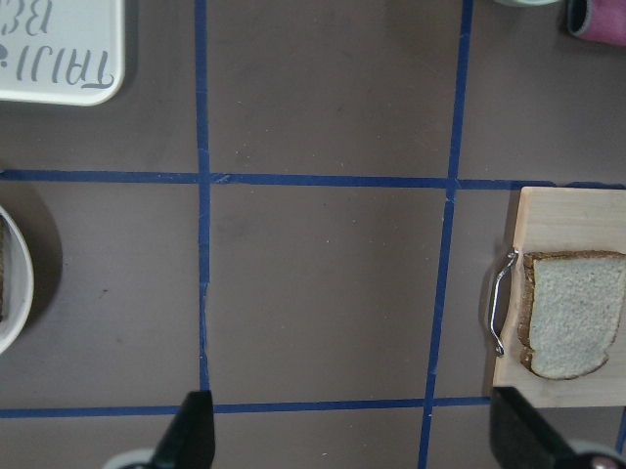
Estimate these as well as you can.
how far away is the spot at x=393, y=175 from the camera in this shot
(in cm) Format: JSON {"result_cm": 43.5}
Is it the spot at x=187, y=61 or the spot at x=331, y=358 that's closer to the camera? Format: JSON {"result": "spot at x=187, y=61"}
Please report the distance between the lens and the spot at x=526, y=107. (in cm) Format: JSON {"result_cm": 43.3}
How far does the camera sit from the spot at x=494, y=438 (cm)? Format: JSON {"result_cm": 14.3}
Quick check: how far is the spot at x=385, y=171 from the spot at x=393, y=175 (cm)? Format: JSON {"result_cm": 0.9}
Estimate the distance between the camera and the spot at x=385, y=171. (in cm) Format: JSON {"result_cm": 43.3}
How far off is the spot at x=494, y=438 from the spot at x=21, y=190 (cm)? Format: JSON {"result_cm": 42.8}
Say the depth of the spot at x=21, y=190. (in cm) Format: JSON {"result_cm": 40.4}
